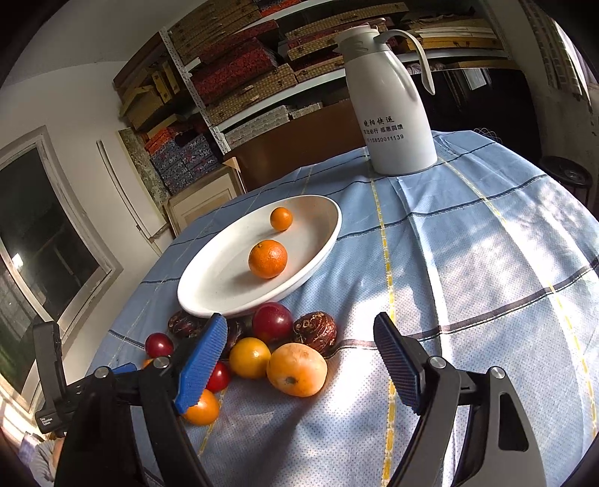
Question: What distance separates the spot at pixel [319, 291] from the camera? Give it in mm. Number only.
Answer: 239

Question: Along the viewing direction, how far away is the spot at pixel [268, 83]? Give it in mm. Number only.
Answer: 926

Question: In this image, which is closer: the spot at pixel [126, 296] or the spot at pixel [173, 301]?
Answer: spot at pixel [173, 301]

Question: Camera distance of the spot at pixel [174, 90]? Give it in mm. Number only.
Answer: 1022

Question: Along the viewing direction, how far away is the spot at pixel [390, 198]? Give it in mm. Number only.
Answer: 328

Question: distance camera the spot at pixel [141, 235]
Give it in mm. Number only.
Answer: 1241

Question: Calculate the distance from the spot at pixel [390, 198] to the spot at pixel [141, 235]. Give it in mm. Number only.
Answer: 1494

